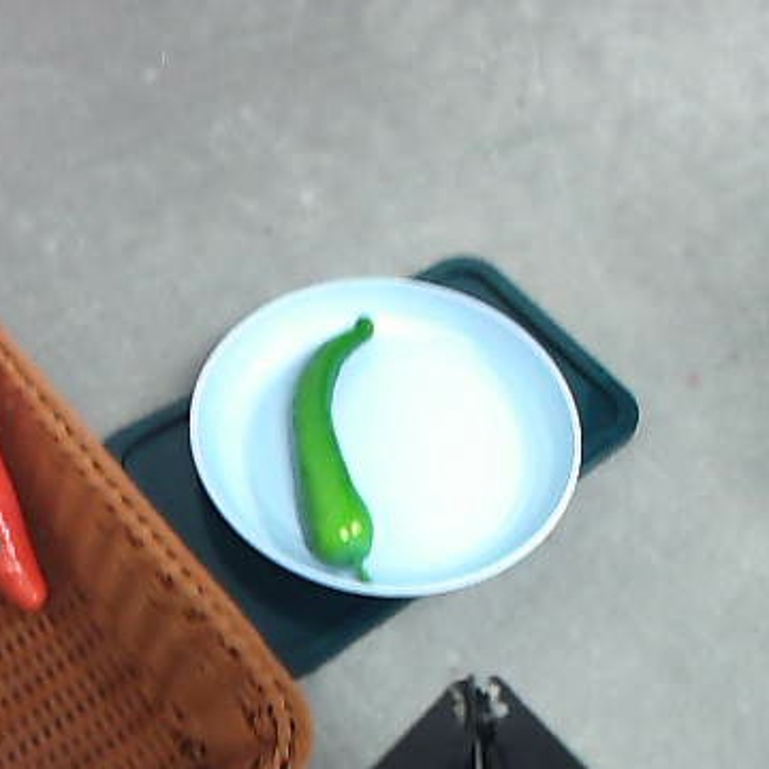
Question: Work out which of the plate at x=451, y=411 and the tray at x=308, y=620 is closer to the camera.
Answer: tray

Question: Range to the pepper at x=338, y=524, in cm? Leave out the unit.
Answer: 47

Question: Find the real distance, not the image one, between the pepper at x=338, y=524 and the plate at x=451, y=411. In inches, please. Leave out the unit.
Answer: 4

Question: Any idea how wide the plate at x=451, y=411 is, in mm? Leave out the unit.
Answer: 204

